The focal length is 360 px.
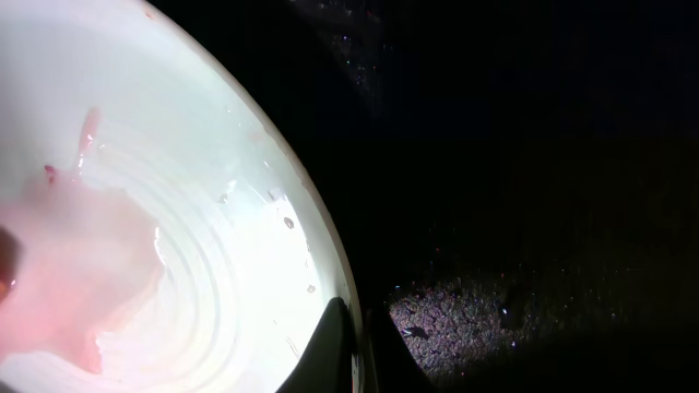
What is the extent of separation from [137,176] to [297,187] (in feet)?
0.153

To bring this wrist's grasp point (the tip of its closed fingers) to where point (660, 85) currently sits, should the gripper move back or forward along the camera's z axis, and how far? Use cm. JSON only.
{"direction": "back", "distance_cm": 2.1}

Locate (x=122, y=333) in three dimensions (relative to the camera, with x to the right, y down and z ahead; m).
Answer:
(-0.075, 0.047, 0.118)

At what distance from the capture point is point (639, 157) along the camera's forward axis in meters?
0.079

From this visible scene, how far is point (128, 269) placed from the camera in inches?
4.29

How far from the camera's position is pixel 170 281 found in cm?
10.8

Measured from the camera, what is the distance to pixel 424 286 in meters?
0.100

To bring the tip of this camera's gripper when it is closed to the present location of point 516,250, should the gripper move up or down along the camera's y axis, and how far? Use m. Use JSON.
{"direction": "up", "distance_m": 0.020}

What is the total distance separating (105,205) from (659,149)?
142 mm

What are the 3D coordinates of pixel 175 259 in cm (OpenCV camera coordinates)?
(-5.1, 1.9, 10.5)

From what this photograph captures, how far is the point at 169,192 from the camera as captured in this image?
0.321 ft

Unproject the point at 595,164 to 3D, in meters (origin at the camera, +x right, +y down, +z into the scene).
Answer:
(0.058, -0.007, 0.081)

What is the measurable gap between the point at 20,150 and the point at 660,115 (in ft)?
0.545

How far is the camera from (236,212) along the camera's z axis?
9.6cm

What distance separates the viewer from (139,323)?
11.5 cm

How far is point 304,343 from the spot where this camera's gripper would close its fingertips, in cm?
2.0

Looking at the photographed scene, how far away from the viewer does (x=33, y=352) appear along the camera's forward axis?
13.2 cm

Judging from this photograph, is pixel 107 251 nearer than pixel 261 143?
No

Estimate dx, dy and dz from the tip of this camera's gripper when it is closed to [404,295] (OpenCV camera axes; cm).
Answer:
(1.7, -0.6, 0.7)

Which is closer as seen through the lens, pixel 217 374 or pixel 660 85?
pixel 660 85

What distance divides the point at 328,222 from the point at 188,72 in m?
0.050

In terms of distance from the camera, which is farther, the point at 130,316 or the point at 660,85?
the point at 130,316

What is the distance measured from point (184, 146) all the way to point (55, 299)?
7.8cm

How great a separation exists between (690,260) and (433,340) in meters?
0.067

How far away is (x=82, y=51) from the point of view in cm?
8.9
